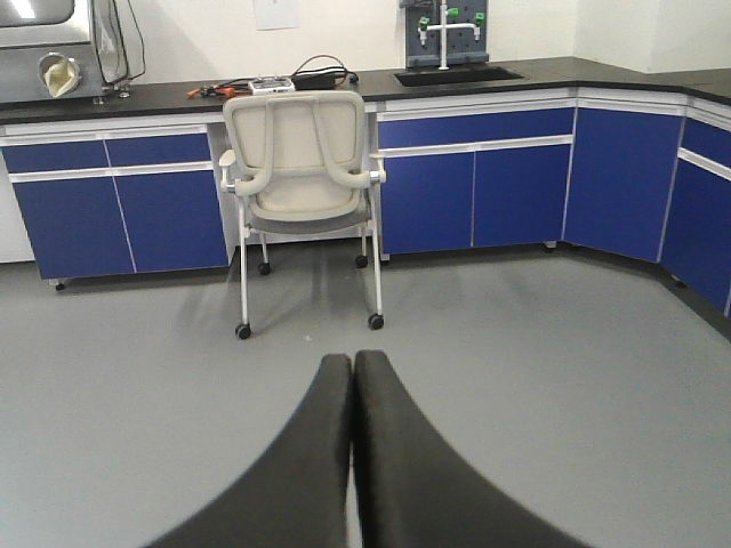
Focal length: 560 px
Operator: Is the spot at pixel (643, 506) set back farther from the camera than the spot at pixel (200, 130)? Return JSON.
Robot: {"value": false}
Operator: Is the spot at pixel (198, 47) set back farther from the camera than the spot at pixel (77, 496)? Return JSON.
Robot: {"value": true}
Operator: Is the spot at pixel (263, 174) set back farther from the camera than the spot at pixel (489, 89)? Return JSON.
Robot: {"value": false}
Operator: More than 3.8 m between the camera and the spot at pixel (508, 239)? Return JSON.
Robot: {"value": false}
